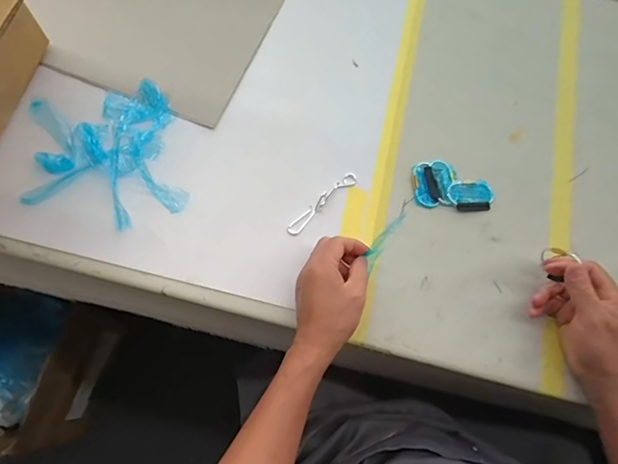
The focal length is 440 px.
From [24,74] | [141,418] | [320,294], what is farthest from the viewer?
[141,418]

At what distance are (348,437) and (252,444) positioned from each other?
0.565ft

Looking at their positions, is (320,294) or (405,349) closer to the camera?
(320,294)

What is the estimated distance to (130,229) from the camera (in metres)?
0.499

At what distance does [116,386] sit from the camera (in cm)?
108.4

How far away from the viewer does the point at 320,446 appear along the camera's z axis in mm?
520

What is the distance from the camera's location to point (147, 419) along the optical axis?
3.658 ft

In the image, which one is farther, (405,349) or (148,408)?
(148,408)

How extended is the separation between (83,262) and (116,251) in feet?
0.125

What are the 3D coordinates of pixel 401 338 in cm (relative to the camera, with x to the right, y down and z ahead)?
(9.9, 11.4, 48.1)

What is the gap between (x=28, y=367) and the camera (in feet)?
3.168

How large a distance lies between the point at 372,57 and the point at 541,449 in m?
0.548

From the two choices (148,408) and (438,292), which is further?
(148,408)

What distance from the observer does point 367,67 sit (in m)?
0.598

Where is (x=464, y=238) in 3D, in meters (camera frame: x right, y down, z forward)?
(0.180, 0.008, 0.527)

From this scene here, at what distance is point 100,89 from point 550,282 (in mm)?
576

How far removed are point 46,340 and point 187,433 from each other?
434mm

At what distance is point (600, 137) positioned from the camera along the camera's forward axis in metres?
0.582

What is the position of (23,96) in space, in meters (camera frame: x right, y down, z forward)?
(-0.364, -0.173, 0.549)

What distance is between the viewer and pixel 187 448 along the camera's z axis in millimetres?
1149

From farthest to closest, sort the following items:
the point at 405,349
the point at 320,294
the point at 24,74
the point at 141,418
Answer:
the point at 141,418 > the point at 24,74 > the point at 405,349 > the point at 320,294

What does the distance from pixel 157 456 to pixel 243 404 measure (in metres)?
0.621

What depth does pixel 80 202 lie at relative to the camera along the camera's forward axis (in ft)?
1.656
